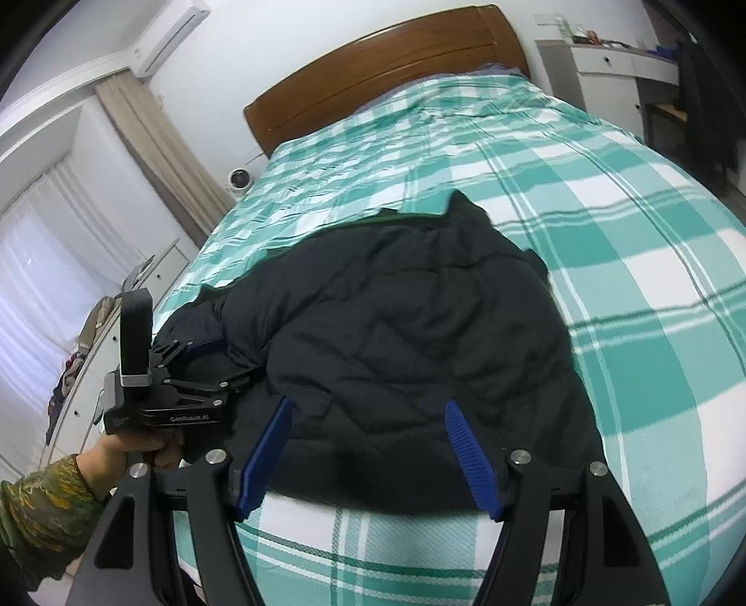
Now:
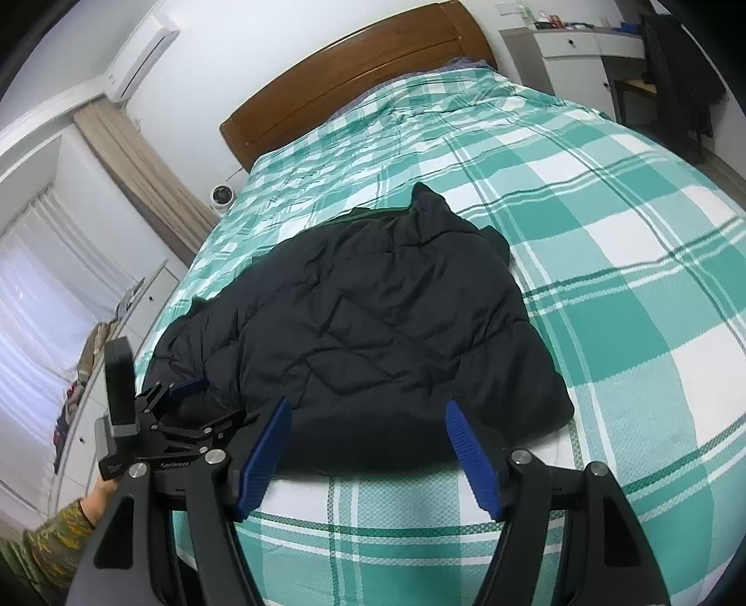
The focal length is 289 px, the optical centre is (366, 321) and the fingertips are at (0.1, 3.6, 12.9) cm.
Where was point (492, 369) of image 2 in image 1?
[537, 418]
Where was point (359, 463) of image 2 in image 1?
[374, 500]
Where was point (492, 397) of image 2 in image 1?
[534, 449]
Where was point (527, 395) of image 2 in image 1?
[570, 445]
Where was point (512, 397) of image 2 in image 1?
[555, 446]
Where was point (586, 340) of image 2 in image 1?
[620, 386]
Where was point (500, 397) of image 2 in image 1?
[541, 448]
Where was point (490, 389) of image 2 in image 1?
[533, 440]
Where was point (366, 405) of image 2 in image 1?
[398, 444]
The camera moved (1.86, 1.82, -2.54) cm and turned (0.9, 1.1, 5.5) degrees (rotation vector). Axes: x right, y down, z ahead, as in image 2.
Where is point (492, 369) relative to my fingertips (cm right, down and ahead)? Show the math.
Match in image 1: (537, 418)
Lens distortion: too large to triangulate
Estimated depth ≈ 15.3 cm
Right of the camera ≈ 7.2 cm
Down from the camera ≈ 2.8 cm
Offset = (right, down, depth) - fingertips = (7.2, 2.8, 15.3) - (0.1, 3.6, 12.9) = (7.1, -0.8, 2.4) cm
Would the fingertips close on that exact spot? no
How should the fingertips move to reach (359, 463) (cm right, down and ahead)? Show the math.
Match in image 1: (374, 500)
Lens distortion: too large to triangulate
Estimated depth ≈ 17.9 cm
Right of the camera ≈ -0.5 cm
Down from the camera ≈ 9.7 cm
Offset = (right, down, depth) - fingertips = (-0.5, 9.7, 17.9) - (0.1, 3.6, 12.9) = (-0.6, 6.1, 5.0) cm
Would the fingertips close on that exact spot? no
